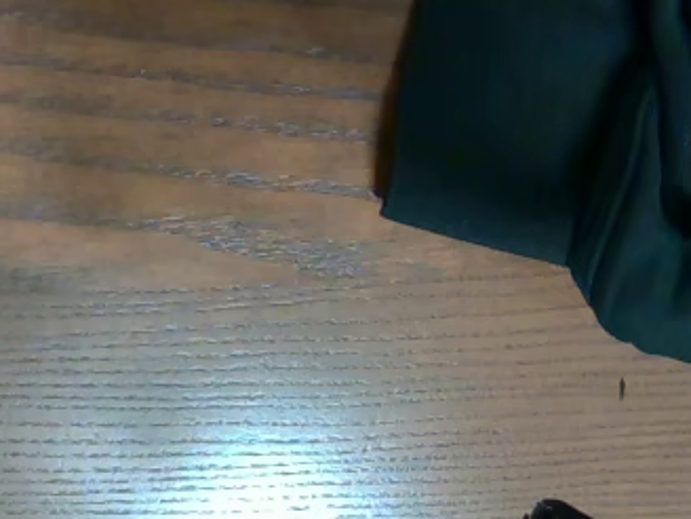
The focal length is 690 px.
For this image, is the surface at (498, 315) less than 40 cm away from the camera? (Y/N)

Y

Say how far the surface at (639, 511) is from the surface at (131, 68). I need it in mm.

196 mm

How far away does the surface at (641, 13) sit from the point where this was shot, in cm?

18.6 cm

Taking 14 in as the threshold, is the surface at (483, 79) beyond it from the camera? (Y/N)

N

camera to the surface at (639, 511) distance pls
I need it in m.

0.218 m

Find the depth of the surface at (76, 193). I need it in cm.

17.3 cm

